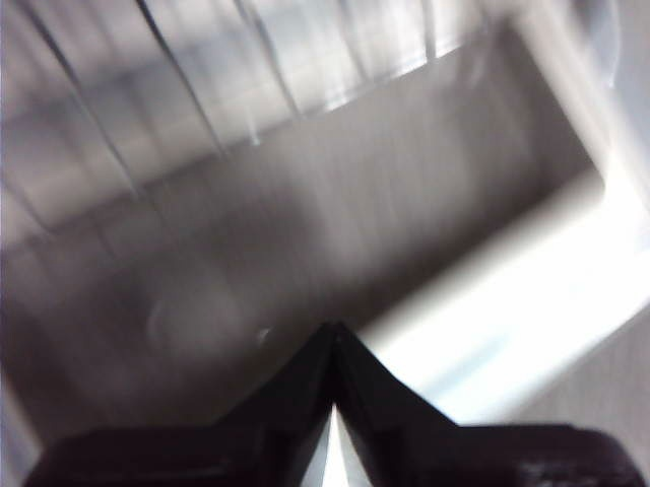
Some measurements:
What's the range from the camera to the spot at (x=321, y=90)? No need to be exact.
Its depth is about 21 cm.
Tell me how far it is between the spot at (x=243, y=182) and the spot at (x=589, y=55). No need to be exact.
It comes to 19 cm.
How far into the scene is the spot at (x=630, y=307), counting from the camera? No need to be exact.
Estimated at 23 cm.
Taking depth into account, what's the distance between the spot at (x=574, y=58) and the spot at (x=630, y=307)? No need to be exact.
I'd say 13 cm.
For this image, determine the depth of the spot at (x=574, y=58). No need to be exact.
Somewhere near 24 cm.
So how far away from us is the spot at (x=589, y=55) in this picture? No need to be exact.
Its depth is about 24 cm.
